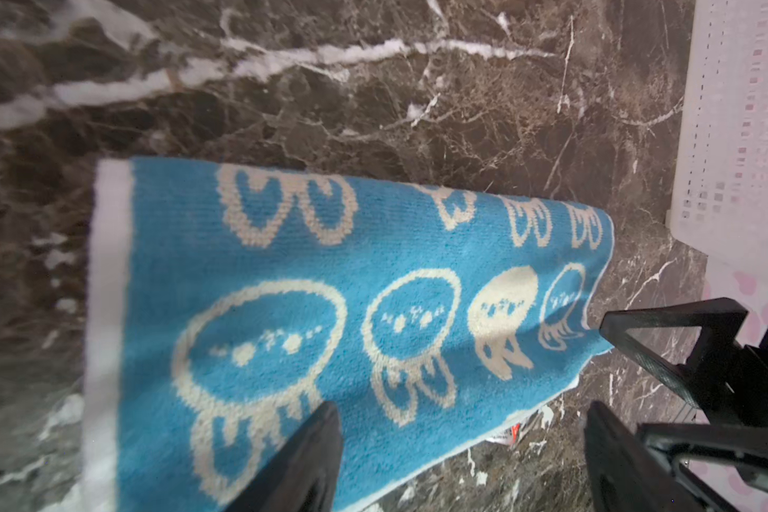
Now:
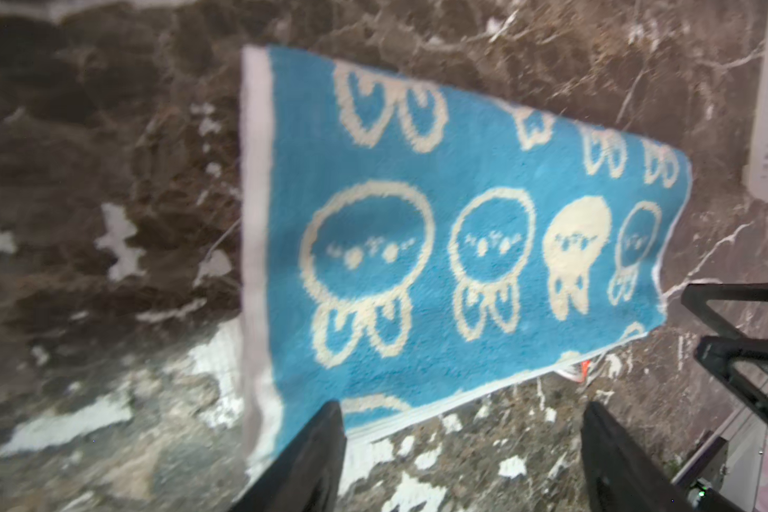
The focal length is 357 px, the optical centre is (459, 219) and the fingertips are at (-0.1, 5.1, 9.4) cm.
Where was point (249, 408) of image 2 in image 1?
out of view
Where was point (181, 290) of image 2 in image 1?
[20, 449]
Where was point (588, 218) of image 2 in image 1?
[515, 286]
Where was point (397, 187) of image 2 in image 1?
[300, 283]
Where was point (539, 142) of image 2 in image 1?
[463, 220]
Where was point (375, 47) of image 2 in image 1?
[277, 146]
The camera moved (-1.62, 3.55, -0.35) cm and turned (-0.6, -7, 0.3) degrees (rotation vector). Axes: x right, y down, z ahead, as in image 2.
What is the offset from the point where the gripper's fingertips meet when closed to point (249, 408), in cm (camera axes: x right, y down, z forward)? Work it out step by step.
Match in image 1: out of view, so can't triangulate
Depth: about 12.1 cm
Right of the camera: about -7.1 cm
Down from the camera: about 6.0 cm
Offset = (right, down, depth) - fingertips = (-7.1, 6.0, 12.1) - (-0.1, 5.1, 9.4) = (-7.0, 0.9, 2.7) cm
Is that point where the fingertips would close? no
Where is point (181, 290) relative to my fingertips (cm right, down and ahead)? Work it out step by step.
Match in image 1: (20, 449)
Lens distortion: small
Corrected for the turn = (20, 449) rotated by (0.6, 7, -0.3) degrees = (119, 418)
Parallax in y = 418 - 290 = 128 px
Pixels from centre = 418 - 219 = 199 px
Depth = (focal length * move down - pixels from centre * move ahead) / parallax = (357 * 3.55 - 199 * (-0.35)) / 128 = (1267.35 - (-69.65)) / 128 = 1337 / 128 = 10.4 cm
Right of the camera = (x - centre x) * depth / focal length = (181 - 459) * 10.4 / 357 = -8.1 cm
Down from the camera = (y - centre y) * depth / focal length = (290 - 219) * 10.4 / 357 = 2.1 cm
Offset = (right, down, depth) - fingertips = (-8.1, 2.1, 10.4) - (-0.1, 5.1, 9.4) = (-8.0, -3.0, 1.0) cm
Is that point where the fingertips would close? no
